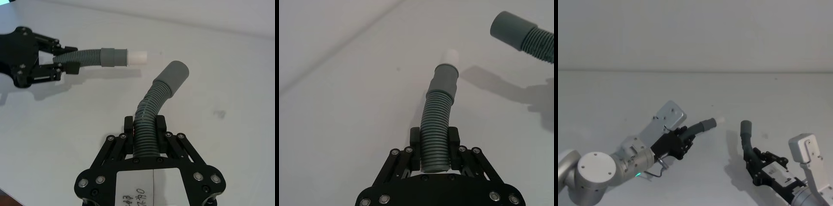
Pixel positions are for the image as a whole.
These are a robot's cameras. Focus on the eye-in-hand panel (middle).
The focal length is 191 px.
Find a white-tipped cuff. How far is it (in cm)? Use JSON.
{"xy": [443, 83], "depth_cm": 16.2}
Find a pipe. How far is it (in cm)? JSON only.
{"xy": [437, 122], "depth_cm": 14.6}
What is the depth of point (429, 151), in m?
0.136
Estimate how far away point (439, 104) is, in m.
0.152
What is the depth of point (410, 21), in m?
0.355
